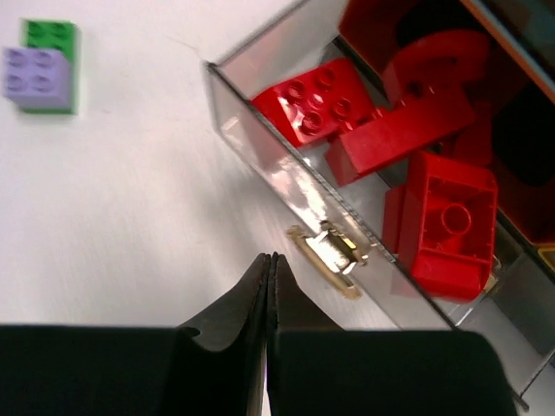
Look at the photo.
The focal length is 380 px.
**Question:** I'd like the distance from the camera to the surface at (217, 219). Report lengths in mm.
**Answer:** Close to 269 mm.

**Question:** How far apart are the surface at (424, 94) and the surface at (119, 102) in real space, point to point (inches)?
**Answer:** The distance is about 8.1 in.

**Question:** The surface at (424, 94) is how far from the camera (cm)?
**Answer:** Looks like 18.4 cm.

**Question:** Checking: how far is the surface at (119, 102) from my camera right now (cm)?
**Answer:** It's 27.4 cm away.

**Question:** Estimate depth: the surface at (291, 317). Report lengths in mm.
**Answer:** That's 84 mm.

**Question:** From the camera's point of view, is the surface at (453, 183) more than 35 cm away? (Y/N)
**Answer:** N

